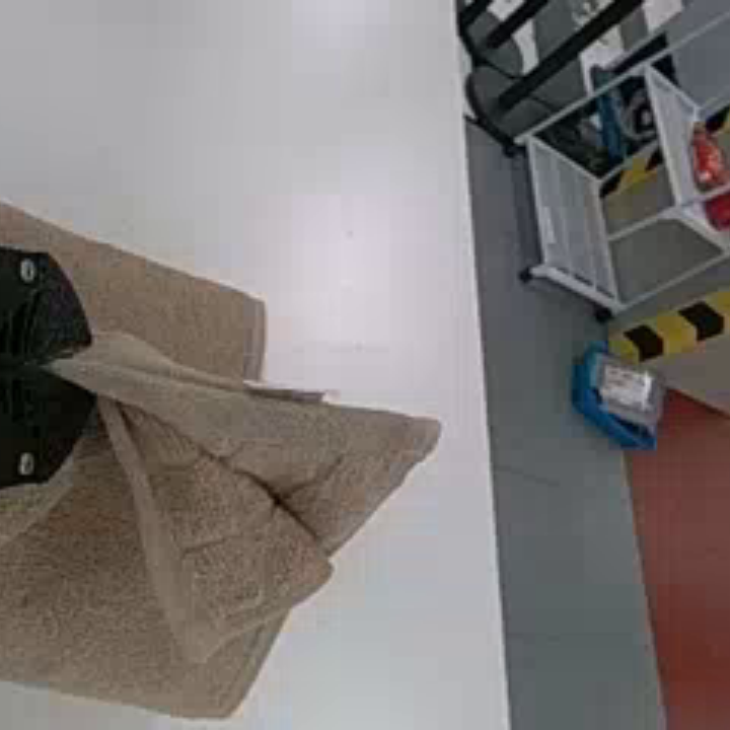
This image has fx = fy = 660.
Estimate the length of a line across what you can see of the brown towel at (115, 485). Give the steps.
True span ≈ 20.8 cm
Endpoints: (34, 683), (200, 281)
Apparent span = √((200 - 34)² + (683 - 281)²) = 435 px
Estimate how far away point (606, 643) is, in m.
1.75
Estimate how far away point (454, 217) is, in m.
0.56
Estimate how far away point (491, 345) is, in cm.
189.7
